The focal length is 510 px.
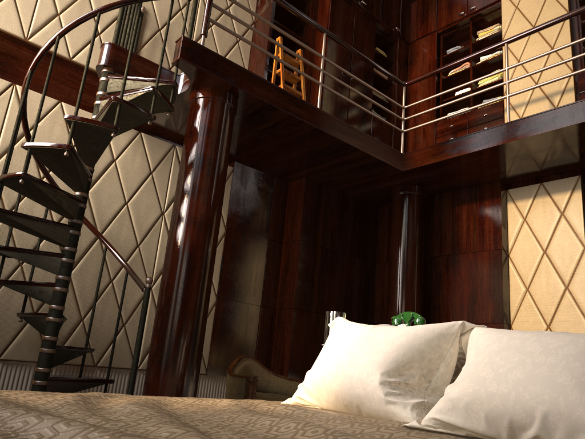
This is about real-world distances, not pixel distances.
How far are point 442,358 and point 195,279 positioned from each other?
6.29 feet

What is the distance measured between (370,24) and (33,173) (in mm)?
3750

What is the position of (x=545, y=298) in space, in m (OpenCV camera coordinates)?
(1.97, 0.61, 3.93)

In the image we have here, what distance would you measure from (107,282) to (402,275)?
2442mm

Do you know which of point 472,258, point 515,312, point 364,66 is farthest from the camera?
point 364,66

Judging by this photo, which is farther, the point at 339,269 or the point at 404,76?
the point at 404,76

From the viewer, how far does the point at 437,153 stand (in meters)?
4.15

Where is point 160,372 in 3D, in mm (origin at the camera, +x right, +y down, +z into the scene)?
(-737, 858, 2834)

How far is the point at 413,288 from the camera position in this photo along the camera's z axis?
14.5 feet

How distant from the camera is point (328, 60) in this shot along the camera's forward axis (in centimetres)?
401

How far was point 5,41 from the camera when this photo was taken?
3.49 m

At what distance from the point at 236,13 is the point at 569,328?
392 cm

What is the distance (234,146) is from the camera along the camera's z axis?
166 inches

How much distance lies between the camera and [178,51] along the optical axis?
121 inches

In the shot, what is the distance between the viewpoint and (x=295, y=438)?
0.86 meters

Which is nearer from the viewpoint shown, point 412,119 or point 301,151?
point 301,151

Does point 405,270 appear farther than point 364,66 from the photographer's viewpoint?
No

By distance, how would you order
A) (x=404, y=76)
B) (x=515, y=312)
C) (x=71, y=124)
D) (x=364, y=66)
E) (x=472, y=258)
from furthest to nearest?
1. (x=404, y=76)
2. (x=364, y=66)
3. (x=472, y=258)
4. (x=515, y=312)
5. (x=71, y=124)

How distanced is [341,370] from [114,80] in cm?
256

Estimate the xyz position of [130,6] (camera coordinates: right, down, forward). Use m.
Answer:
(-1.16, -1.52, 3.63)

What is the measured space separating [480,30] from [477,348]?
507 cm

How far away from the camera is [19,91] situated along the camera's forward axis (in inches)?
134

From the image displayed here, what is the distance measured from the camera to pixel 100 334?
138 inches
